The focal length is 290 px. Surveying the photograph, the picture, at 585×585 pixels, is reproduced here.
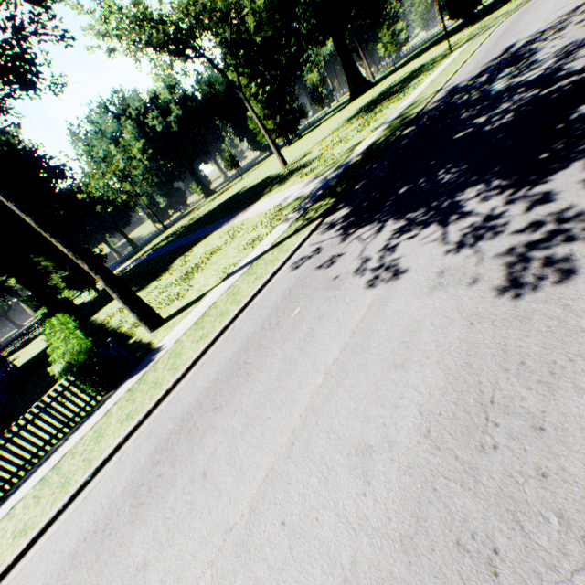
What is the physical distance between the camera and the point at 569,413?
2.77 metres

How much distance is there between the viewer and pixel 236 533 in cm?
367

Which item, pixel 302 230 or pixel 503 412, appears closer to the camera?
pixel 503 412

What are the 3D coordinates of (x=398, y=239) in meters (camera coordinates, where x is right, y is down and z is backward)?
(2.55, -1.26, -7.01)

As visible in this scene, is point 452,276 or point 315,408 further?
point 452,276

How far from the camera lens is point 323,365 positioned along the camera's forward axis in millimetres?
5125

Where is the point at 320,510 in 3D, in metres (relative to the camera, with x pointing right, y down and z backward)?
(0.32, 2.48, -3.32)

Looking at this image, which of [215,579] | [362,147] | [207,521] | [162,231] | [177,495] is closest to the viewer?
[215,579]

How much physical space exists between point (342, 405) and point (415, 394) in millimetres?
1041

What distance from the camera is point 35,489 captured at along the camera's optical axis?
23.6 ft

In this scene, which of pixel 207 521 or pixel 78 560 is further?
pixel 78 560

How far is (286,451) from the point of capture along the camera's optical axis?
13.7 ft

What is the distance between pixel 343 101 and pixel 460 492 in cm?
9467

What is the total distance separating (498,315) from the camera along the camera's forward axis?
4.00 metres

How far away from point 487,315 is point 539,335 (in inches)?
26.1

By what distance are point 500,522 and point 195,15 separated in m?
41.2

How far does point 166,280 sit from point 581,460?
20.5 metres

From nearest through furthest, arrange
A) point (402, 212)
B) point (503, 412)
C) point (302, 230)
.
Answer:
point (503, 412) → point (402, 212) → point (302, 230)

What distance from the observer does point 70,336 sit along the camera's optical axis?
11984 mm

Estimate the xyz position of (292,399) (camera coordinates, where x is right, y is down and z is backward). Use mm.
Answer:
(-8, 1799, -4898)

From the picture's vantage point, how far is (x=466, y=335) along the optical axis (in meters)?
4.03

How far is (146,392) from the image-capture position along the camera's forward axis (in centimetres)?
793

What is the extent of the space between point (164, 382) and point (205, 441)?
10.3ft
